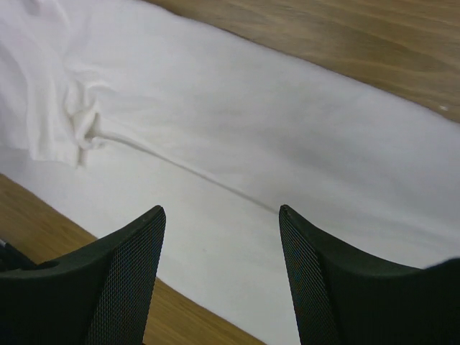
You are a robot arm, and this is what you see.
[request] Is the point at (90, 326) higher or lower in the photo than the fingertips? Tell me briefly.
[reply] The point at (90, 326) is lower in the photo.
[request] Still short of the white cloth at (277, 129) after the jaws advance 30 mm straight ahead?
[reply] yes
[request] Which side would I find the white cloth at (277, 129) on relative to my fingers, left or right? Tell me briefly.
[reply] Right, judging by the image.
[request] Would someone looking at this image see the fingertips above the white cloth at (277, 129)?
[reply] No.
